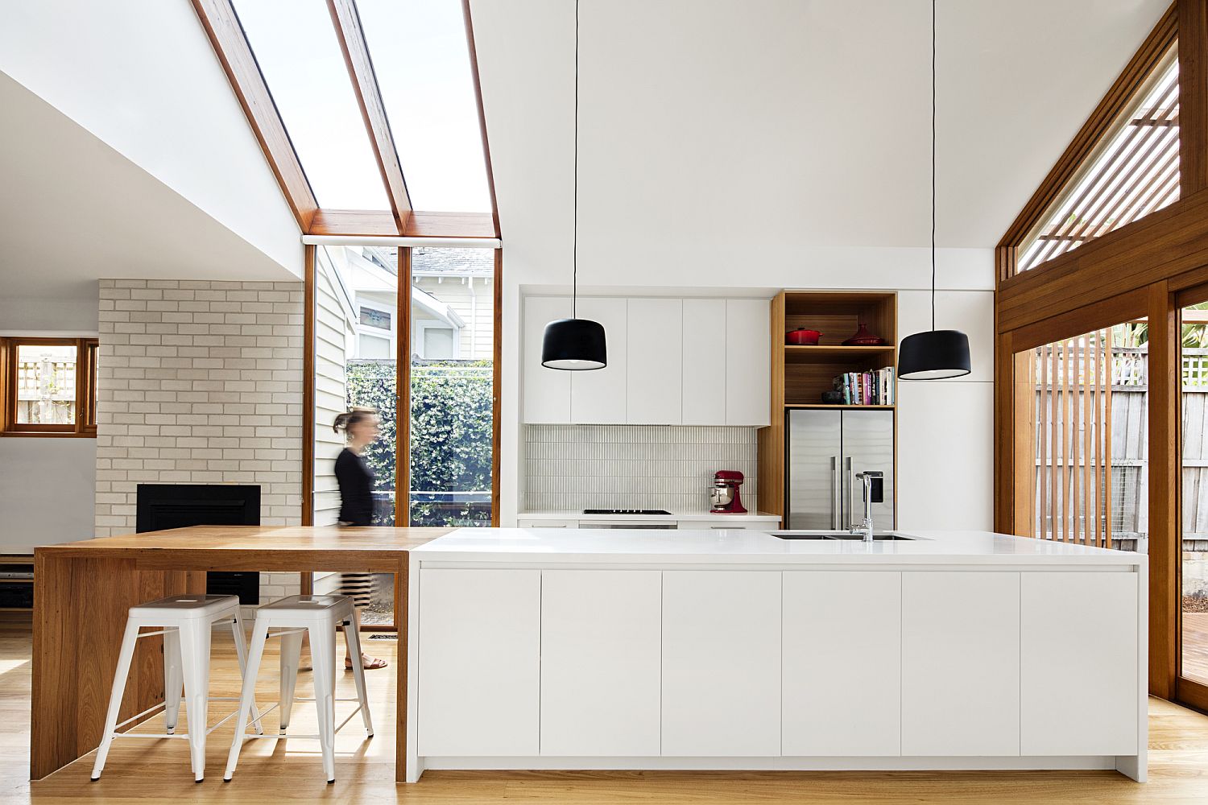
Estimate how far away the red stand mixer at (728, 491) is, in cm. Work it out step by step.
Edge pixels: (728, 470), (728, 513)
Actual size ≈ 30.3 cm
Size in pixels = 513 - 470 = 43 px
Focal length ≈ 790 px
Depth = focal length * actual size / size in pixels = 790 * 30.3 / 43 = 556.7 cm
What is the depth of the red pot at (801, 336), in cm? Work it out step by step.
Edge pixels: (785, 334), (822, 334)
Actual size ≈ 25.3 cm
Size in pixels = 822 - 785 = 37 px
Depth = focal length * actual size / size in pixels = 790 * 25.3 / 37 = 540.2 cm
